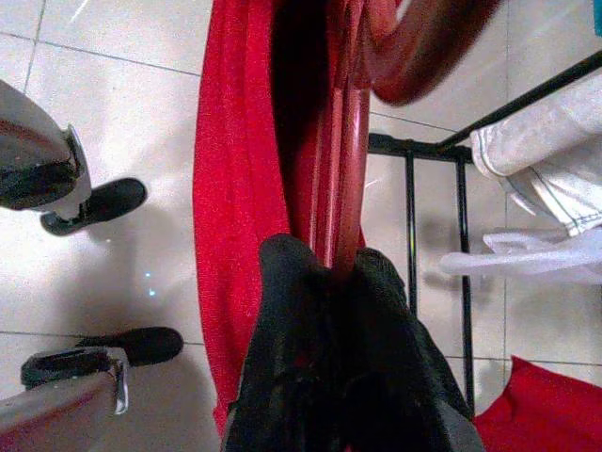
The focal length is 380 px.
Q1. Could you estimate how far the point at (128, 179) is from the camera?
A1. 69.4 cm

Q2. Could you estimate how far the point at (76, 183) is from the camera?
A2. 43.7 cm

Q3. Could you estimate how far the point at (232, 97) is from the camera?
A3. 14.3 cm

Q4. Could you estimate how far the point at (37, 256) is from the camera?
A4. 65.7 cm

